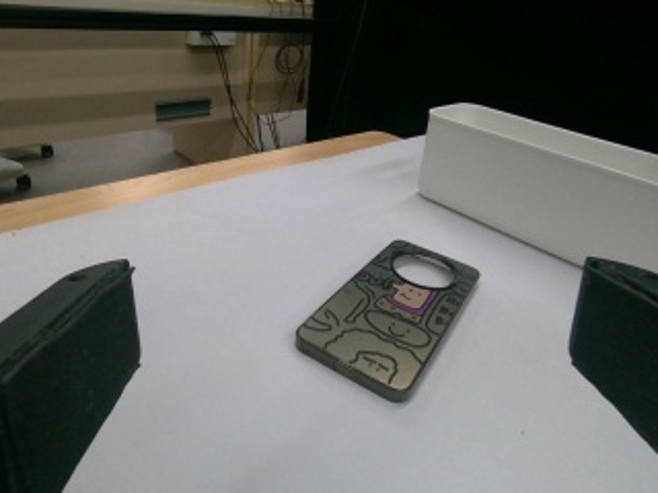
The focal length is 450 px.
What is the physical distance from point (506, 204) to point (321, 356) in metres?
0.266

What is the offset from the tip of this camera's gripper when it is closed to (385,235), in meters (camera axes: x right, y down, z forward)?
(0.049, -0.018, 0.312)

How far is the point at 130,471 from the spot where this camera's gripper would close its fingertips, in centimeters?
15.9

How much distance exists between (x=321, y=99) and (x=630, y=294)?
150.4 cm

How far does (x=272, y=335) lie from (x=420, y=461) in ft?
0.378

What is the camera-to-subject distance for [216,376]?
0.252 meters

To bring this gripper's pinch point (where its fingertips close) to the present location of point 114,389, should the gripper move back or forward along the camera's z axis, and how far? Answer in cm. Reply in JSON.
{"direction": "back", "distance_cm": 3.6}

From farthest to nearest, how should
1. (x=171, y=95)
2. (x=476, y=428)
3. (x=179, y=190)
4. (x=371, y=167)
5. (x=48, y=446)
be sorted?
1. (x=171, y=95)
2. (x=371, y=167)
3. (x=179, y=190)
4. (x=476, y=428)
5. (x=48, y=446)

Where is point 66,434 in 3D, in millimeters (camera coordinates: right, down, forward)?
(-39, 28, 64)

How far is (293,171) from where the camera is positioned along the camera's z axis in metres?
0.534

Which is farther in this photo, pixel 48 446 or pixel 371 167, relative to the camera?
pixel 371 167

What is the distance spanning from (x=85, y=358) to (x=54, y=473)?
0.053 ft

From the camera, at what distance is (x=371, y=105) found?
1.340 metres

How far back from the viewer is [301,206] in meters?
0.454

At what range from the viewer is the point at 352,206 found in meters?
0.469

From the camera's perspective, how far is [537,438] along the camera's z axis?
24.7cm

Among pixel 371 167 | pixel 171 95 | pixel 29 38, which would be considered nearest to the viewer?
pixel 371 167

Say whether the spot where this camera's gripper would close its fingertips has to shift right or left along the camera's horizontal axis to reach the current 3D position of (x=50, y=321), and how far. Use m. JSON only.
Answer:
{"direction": "left", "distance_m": 0.044}

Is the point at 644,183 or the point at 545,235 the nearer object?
the point at 644,183

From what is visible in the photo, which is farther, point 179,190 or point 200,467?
point 179,190

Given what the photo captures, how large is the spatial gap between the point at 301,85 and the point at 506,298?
157.9cm

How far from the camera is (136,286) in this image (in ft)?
1.024

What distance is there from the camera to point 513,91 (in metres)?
1.022

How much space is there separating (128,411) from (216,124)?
5.525 ft

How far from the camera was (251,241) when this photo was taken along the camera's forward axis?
0.385 metres

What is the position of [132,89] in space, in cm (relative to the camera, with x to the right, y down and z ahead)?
(-61.0, -48.9, 135.2)

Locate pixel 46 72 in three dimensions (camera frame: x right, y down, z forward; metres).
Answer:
(-0.767, -0.472, 1.166)
